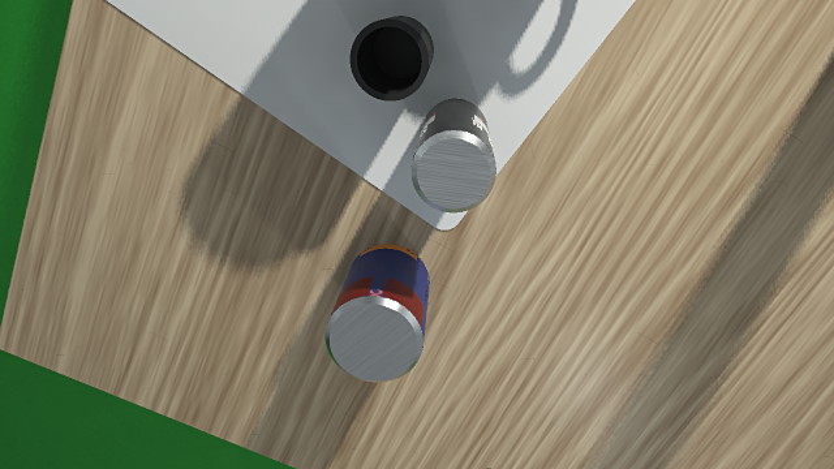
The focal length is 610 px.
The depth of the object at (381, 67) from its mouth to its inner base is 8.3 centimetres.
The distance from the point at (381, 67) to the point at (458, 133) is 14.5 centimetres.
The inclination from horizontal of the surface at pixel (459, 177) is 0°.
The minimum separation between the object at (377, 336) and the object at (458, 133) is 8.5 centimetres.
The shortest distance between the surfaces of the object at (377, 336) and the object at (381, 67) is 13.8 centimetres.
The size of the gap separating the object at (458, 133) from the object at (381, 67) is 2.4 centimetres.
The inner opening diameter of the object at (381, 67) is 4.3 centimetres.
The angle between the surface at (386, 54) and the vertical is 90°.
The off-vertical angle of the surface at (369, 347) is 90°.
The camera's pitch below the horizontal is 68°.
